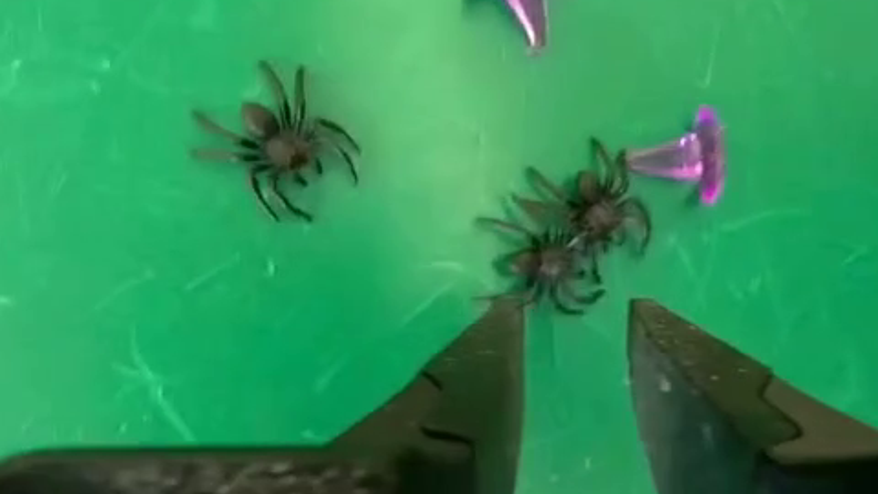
Question: How deep is the black spider located at (546, 260) relative to the fingertips, in the gripper's pointing direction (cm)?
Answer: 3.2

Question: How far past the fingertips, in the pointing direction, is the small purple trinket located at (688, 160) (cm)?
Answer: 5.3

Question: how far is the black spider located at (546, 260) off the gripper centerline, left or right (cm)?
Answer: 0.5 left

